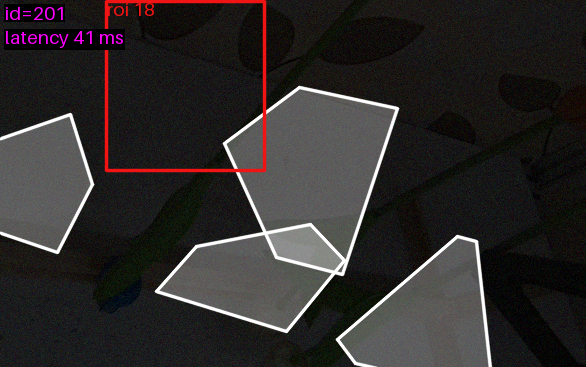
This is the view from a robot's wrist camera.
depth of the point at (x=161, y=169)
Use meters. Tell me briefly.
Depth: 0.491 metres.
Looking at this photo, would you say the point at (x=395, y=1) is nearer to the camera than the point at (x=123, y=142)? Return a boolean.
False
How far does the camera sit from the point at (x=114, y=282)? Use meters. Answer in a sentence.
It's 0.331 metres away.
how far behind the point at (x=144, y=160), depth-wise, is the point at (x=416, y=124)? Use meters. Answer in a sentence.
The gap is 0.320 metres.
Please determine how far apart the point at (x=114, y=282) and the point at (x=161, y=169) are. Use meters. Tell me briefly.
Around 0.178 metres.
